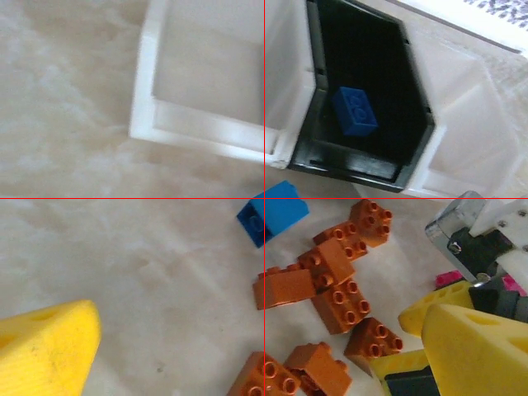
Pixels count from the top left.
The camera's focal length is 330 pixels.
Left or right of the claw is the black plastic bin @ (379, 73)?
right
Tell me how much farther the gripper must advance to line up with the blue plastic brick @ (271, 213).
137 millimeters
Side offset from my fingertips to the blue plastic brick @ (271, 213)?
right 8 millimeters
